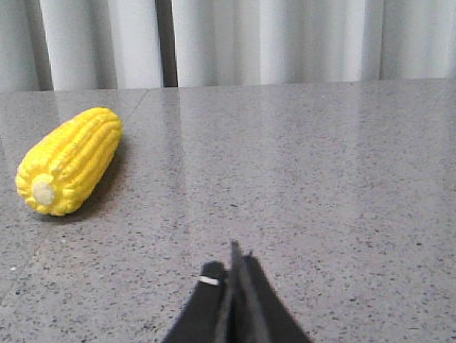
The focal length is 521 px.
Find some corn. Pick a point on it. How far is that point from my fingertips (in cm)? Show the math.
Where the fingertips would meet: pixel (236, 299), depth ≈ 11.7 cm
Corn: pixel (71, 159), depth ≈ 36.0 cm
Forward = object depth - fingertip depth = 36.0 - 11.7 = 24.3 cm
Right of the fingertips ≈ -10.8 cm
Down from the fingertips ≈ -3.0 cm
Straight-line distance = √(forward² + right² + down²) = √(24.3² + (-10.8)² + (-3.0)²) = 26.8 cm
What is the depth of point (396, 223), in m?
0.340
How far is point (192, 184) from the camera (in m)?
0.413
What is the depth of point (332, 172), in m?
0.420
